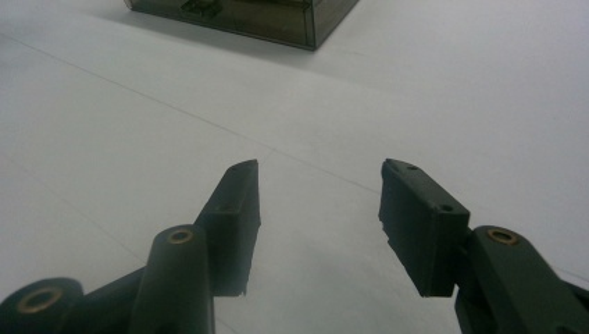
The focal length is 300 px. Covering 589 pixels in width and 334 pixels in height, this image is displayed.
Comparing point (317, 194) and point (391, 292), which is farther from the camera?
point (317, 194)

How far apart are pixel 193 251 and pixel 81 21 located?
38.4 centimetres

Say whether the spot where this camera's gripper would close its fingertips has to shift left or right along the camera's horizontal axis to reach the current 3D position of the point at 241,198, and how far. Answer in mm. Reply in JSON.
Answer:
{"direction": "left", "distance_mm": 23}

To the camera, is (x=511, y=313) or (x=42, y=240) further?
(x=42, y=240)

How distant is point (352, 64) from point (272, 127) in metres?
0.082

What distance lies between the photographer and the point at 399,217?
0.292 feet

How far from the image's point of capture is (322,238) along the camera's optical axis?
0.151 meters

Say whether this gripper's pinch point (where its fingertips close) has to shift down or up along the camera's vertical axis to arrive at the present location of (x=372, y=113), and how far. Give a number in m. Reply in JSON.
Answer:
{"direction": "up", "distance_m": 0.043}

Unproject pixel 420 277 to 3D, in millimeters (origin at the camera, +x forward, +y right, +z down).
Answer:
(79, 33, 29)

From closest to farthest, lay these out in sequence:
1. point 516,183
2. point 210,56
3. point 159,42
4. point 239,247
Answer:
point 239,247
point 516,183
point 210,56
point 159,42

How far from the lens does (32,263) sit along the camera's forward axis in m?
0.165

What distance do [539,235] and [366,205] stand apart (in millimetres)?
79

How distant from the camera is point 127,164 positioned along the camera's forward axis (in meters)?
0.198

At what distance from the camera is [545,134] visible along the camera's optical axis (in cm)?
16.9

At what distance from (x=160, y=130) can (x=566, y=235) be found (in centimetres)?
23.8

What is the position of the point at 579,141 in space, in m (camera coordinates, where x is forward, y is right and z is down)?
(0.163, 0.156, -0.014)

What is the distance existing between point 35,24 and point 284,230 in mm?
390

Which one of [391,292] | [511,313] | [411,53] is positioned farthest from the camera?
[411,53]

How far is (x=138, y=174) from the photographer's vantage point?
0.192 meters

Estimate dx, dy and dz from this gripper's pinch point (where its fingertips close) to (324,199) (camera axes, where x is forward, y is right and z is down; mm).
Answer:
(51, 8, 9)

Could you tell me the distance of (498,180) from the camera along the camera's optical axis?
0.156m

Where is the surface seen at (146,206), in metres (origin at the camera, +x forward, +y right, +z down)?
(0.176, -0.086, 0.023)

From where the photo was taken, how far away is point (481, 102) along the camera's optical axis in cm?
18.9

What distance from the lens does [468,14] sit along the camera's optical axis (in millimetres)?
246

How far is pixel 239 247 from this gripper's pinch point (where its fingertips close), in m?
0.044

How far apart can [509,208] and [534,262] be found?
0.342 ft

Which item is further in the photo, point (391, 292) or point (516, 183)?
point (516, 183)
